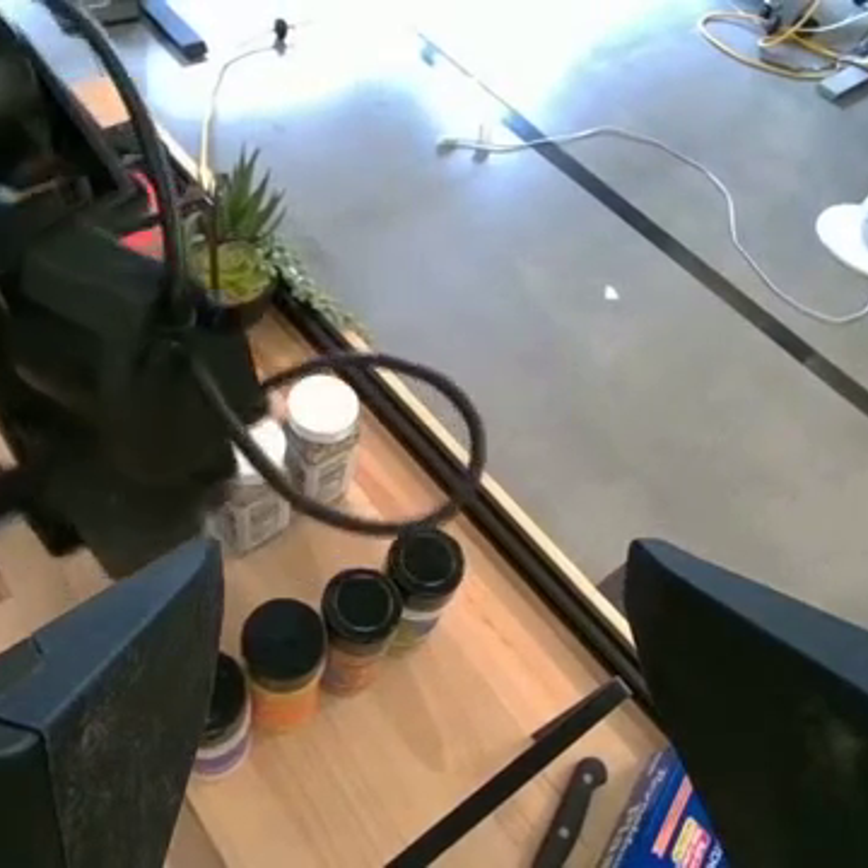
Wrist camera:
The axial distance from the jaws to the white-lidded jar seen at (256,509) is 352 mm.
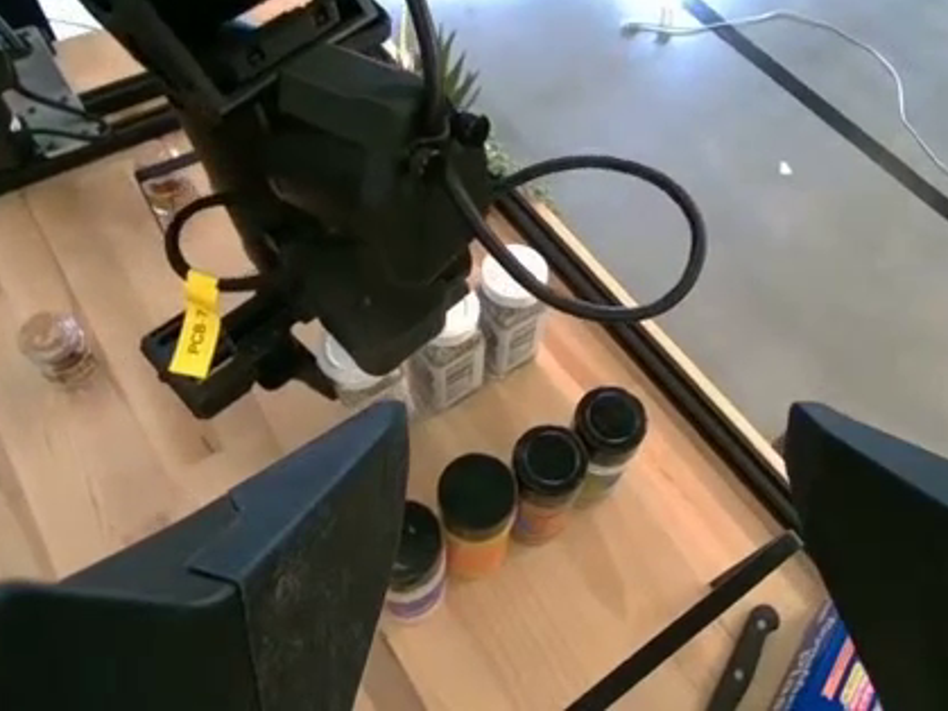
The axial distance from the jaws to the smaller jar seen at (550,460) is 269 mm.
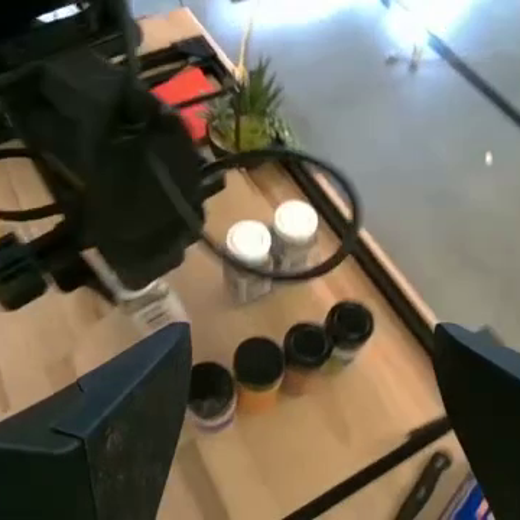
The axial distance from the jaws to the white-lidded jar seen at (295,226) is 361 mm.
